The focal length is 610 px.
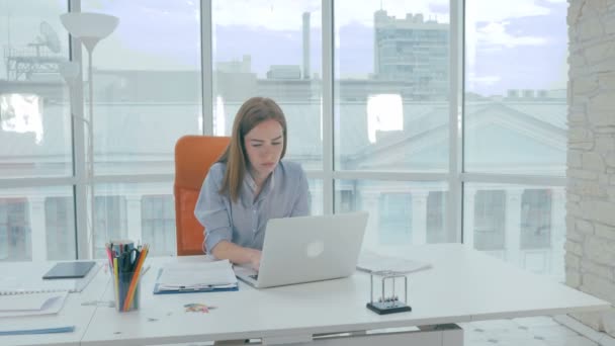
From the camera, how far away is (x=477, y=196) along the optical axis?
4.23m

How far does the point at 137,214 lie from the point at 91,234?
19.0 inches

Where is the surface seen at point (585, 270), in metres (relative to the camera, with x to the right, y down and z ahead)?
(1.49, 0.53, 3.27)

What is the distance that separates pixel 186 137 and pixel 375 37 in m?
2.33

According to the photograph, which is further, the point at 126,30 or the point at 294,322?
the point at 126,30

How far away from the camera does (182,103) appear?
4.26 meters

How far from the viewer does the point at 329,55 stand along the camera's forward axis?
4.32m

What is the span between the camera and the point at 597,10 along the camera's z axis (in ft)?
10.2

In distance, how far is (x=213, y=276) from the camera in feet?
5.82

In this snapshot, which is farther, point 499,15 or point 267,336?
point 499,15

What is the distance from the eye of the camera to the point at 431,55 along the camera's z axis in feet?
14.1

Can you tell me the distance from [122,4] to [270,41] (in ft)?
3.40

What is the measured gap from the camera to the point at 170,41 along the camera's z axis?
4.21 meters

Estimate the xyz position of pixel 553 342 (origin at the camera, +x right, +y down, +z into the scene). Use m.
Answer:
(1.24, 0.85, 3.06)

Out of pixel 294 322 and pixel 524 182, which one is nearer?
pixel 294 322

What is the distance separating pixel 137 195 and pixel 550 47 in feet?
9.52

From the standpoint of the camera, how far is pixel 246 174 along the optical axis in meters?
2.24

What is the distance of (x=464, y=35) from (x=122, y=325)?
3421mm

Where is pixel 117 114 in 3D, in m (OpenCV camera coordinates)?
(-1.30, -0.40, 4.18)

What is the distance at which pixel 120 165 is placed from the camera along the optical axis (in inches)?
164

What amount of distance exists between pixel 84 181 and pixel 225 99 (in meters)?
1.10
